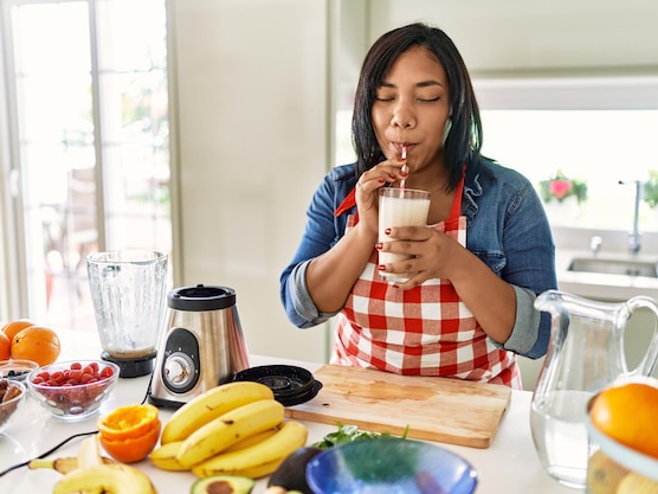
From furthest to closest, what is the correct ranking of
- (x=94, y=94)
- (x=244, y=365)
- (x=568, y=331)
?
(x=94, y=94) > (x=244, y=365) > (x=568, y=331)

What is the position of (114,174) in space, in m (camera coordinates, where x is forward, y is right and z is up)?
(3.03, -1.01, 0.34)

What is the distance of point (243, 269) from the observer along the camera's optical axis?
2523mm

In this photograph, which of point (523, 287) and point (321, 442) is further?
point (523, 287)

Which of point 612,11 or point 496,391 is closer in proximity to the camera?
point 496,391

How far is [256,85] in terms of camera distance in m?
2.42

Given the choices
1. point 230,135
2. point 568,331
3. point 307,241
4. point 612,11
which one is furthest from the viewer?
point 230,135

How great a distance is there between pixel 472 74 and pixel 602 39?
440 mm

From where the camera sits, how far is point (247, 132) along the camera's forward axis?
246cm

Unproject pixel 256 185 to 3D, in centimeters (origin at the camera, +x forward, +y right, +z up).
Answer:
(247, -28, 24)

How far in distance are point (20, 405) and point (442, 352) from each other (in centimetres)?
78

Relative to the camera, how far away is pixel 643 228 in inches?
101

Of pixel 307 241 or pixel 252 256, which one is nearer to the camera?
pixel 307 241

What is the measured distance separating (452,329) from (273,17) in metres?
1.53

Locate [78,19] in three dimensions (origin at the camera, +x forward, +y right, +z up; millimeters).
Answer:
(3051, -1185, 1076)

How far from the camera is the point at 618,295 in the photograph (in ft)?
6.57

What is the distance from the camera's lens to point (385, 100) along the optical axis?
1.31m

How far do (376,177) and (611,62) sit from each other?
1.33m

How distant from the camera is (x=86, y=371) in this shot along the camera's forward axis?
1.11 meters

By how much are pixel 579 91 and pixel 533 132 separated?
1.14 feet

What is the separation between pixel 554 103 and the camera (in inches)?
94.6

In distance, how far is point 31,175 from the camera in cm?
322

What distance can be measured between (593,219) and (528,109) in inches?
22.4
